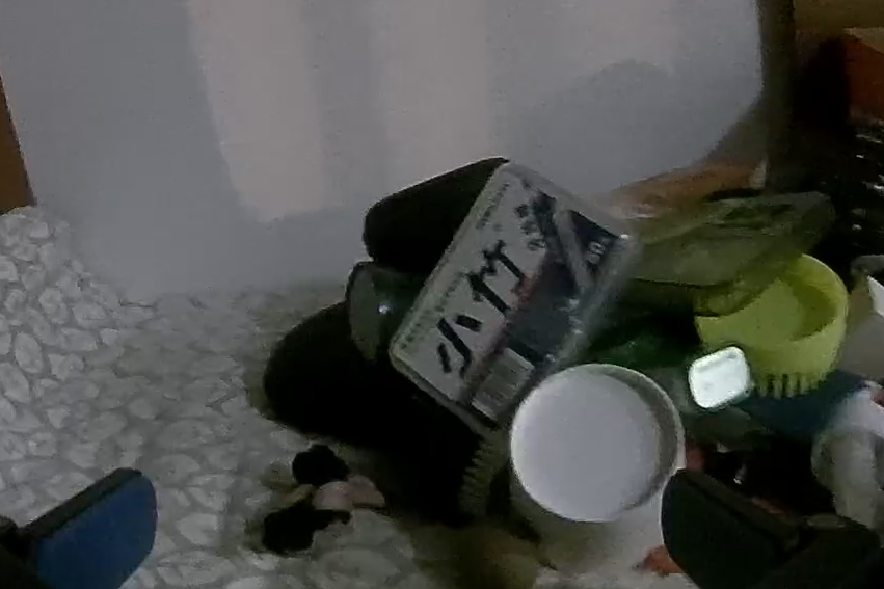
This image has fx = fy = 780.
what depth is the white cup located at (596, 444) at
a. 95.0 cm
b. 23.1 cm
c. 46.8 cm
b. 23.1 cm

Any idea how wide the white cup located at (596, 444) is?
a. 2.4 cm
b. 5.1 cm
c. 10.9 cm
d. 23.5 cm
b. 5.1 cm

